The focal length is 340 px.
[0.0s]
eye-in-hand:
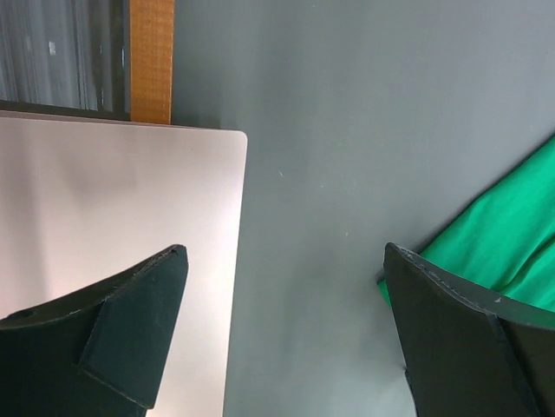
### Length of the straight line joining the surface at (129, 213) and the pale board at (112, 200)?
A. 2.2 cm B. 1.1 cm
B

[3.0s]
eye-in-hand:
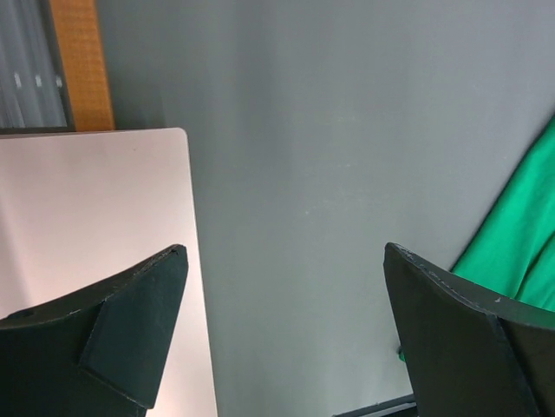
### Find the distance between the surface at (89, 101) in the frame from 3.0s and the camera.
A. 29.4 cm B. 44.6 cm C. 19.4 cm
C

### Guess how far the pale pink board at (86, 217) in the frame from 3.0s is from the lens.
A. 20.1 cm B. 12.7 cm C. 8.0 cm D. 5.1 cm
A

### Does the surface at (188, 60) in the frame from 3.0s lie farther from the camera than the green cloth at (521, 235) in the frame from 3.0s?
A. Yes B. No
B

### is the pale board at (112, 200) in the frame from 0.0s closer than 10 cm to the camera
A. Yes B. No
B

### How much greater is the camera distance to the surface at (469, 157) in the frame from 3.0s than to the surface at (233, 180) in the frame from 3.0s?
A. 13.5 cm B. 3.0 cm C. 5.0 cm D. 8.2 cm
C

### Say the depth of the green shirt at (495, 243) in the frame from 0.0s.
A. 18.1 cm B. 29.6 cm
B

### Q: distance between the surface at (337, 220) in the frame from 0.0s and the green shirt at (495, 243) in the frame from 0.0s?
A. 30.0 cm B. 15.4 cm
B

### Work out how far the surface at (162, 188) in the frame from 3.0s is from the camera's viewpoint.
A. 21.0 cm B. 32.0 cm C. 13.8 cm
A

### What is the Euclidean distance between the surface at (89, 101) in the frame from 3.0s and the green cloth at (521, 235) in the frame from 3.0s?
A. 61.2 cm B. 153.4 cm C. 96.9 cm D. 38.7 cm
D

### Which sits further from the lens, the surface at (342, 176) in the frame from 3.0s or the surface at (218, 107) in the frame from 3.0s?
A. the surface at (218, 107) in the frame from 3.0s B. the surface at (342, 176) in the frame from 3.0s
B

